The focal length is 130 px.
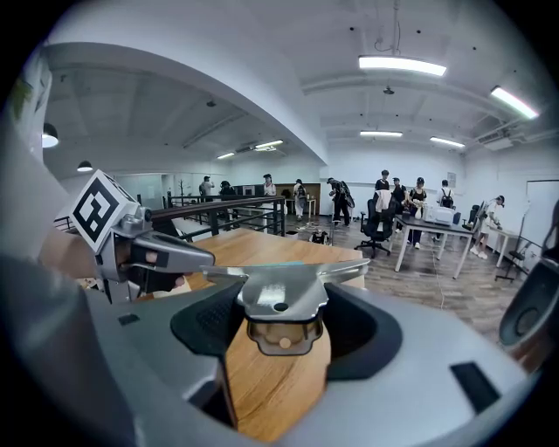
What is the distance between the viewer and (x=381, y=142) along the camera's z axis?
3.848m

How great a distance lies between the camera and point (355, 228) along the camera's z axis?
3908mm

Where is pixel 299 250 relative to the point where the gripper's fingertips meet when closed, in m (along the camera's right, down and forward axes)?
(0.102, 0.128, 0.647)

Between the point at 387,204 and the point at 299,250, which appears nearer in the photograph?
the point at 299,250

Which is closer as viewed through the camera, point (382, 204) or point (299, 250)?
point (299, 250)

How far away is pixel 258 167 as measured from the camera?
6283mm

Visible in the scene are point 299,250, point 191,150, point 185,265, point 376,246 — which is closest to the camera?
point 185,265

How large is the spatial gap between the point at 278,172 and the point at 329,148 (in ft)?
8.516

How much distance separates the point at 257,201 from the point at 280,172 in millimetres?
4957

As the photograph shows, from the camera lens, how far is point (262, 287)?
82mm

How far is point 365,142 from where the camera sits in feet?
13.663

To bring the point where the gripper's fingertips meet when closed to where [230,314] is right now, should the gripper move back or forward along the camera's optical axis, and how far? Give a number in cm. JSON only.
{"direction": "back", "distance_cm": 3.4}

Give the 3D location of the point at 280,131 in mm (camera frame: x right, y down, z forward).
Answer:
(-41, -1597, 2111)

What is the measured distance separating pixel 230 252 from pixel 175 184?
22.996 ft

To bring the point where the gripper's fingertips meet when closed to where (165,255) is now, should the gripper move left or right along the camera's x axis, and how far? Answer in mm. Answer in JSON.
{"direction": "left", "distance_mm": 128}

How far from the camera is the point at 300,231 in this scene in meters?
3.611

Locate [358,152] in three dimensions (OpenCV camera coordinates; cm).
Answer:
(296.7, -264.0, 440.4)

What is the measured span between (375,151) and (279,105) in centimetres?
437.7

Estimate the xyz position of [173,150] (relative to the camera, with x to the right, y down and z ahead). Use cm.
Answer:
(-528.8, -332.1, 477.6)

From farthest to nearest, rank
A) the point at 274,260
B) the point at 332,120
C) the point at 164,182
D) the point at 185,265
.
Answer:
the point at 164,182 → the point at 332,120 → the point at 274,260 → the point at 185,265

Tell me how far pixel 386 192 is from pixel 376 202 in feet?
0.704

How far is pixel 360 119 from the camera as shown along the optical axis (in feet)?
10.290

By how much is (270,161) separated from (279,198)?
483.4cm

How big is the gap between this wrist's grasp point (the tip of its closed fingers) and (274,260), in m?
0.549

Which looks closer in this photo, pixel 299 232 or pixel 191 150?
pixel 299 232

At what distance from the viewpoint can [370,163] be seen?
14.015ft

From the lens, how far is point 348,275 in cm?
9.7
